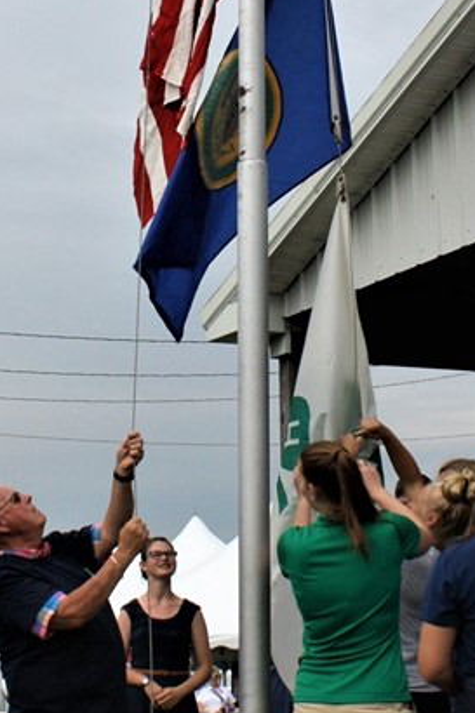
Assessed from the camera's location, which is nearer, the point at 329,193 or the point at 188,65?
the point at 188,65

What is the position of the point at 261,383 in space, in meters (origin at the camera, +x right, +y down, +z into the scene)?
(0.09, 0.10, 6.05)

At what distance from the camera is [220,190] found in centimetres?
665

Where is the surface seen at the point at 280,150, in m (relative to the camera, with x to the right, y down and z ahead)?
(0.17, -0.83, 6.55)

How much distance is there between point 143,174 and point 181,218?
1.45 feet

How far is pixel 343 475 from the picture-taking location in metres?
5.36

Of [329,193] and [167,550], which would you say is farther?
[329,193]

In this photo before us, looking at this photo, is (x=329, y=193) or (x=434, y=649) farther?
(x=329, y=193)

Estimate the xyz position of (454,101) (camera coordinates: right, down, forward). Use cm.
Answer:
(134, -157, 998)

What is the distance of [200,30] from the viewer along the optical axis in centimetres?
665

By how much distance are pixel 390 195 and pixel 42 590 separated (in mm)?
5256

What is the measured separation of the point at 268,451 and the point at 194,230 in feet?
3.72

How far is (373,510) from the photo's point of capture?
17.8 ft

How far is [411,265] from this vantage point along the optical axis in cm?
1046

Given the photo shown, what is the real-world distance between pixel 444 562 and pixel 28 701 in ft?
7.18

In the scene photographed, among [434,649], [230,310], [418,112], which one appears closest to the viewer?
[434,649]

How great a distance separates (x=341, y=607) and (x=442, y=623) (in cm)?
84

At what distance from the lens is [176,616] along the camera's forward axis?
840 centimetres

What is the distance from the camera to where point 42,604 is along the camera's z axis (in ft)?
19.9

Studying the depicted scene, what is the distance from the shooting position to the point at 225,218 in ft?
22.0

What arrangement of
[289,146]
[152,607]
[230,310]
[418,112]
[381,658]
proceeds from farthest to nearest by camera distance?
[230,310]
[418,112]
[152,607]
[289,146]
[381,658]

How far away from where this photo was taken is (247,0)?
6226 mm

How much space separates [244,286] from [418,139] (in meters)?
4.54
